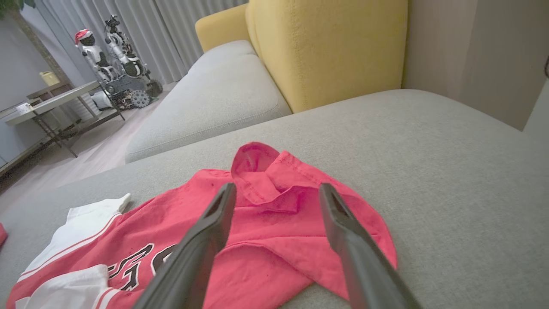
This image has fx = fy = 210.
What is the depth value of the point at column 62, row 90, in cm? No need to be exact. Estimated at 238 cm.
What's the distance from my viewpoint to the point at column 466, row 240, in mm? 179 mm.
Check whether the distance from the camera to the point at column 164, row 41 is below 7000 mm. Yep
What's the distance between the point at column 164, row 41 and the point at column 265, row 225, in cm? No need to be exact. ~381 cm
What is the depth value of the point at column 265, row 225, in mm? The camera is 227 mm from the point at column 265, row 225.
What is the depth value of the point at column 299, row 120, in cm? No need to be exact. Estimated at 45 cm.
